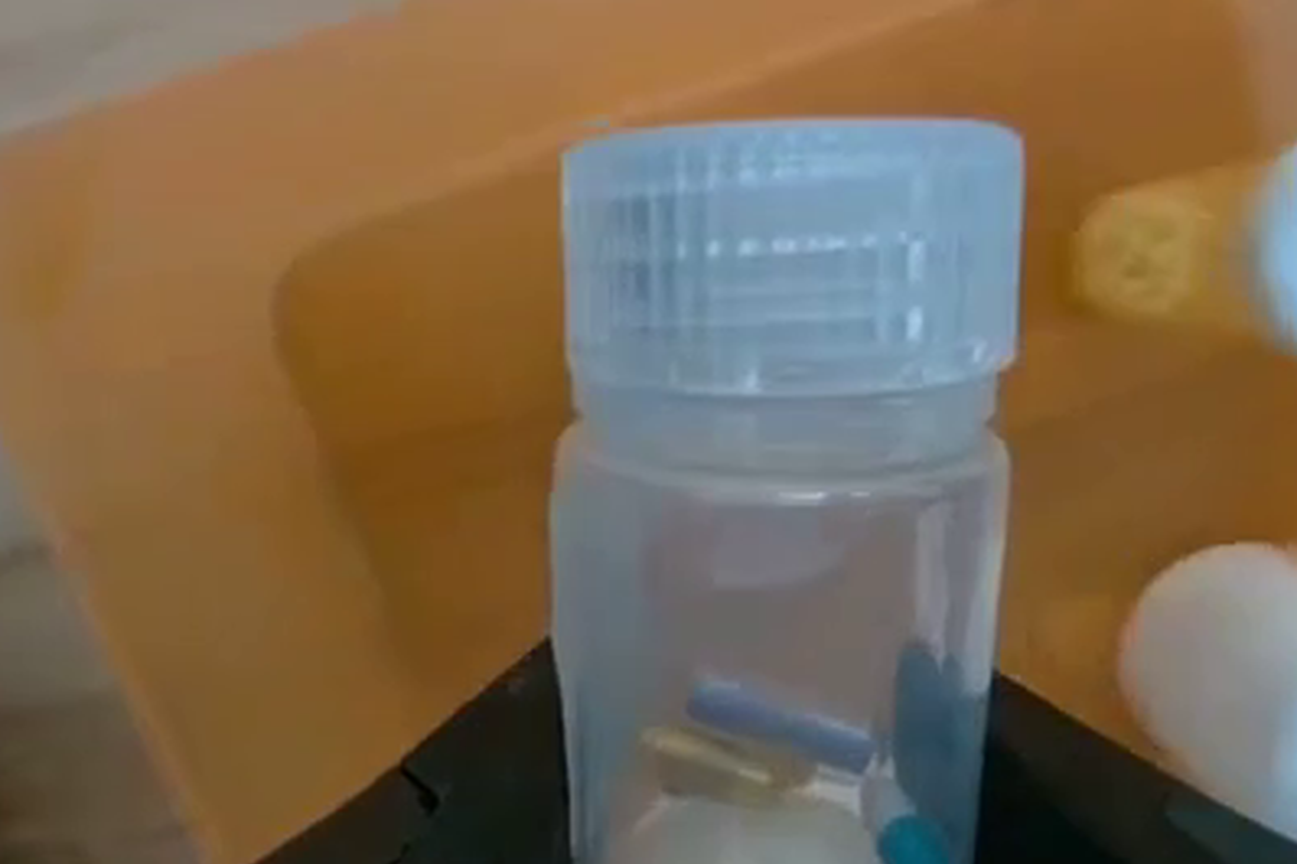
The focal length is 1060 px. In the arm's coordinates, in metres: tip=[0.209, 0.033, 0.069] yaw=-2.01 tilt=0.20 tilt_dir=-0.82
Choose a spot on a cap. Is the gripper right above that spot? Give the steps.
Cap: pixel (796, 229)
Where the gripper would land: (766, 699)
Offset right in the image ~ -0.005 m (measured in the arm's xy plane; from this camera angle, the point appears right of the landing spot)
Offset up in the image ~ 0.044 m
Image right, in the arm's axes = (cos(yaw), sin(yaw)) = (cos(-2.01), sin(-2.01)) = (-0.425, -0.905)
Image up, in the arm's axes = (-sin(yaw), cos(yaw)) = (0.905, -0.425)
Move = offset right * image right + offset up * image up = -0.005 * (-0.425, -0.905) + 0.044 * (0.905, -0.425) = (0.042, -0.014) m
Target = tip + move = (0.209, 0.033) + (0.042, -0.014) = (0.251, 0.019) m
Distance to move = sqrt(0.042**2 + (-0.014)**2) = 0.044 m
Lined up (within 0.02 m)? 0.044 >= 0.02, so no
